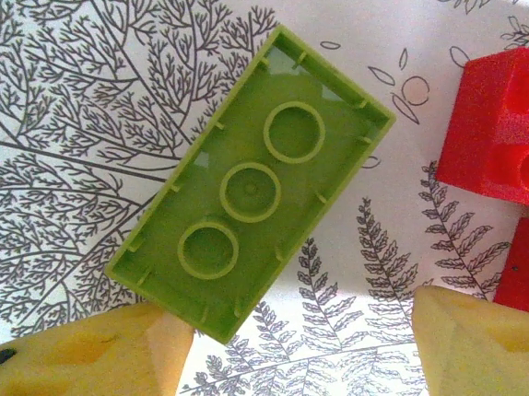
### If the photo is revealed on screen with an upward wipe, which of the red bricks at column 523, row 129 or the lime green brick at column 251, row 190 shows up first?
The lime green brick.

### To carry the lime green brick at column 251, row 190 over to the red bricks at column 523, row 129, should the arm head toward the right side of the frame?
Yes.

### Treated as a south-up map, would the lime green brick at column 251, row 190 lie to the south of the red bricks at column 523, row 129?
No.

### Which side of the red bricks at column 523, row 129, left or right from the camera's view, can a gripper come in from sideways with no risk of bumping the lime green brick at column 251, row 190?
Right.

